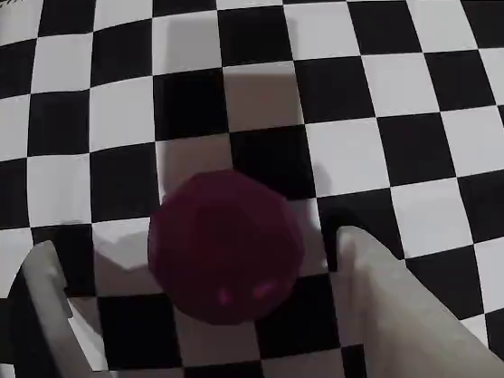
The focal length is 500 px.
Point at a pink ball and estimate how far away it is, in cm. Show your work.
Location: (226, 246)
Opposite edges: (181, 186), (272, 308)
Size in the image = √((272 - 181)² + (308 - 186)²) = 152 px
Physical size ≈ 3.2 cm
Depth = focal length · physical size / size in the image = 500 · 3.2 / 152 = 10.5 cm
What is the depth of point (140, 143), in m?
0.131
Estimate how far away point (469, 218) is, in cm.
13.1
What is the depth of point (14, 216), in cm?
12.0
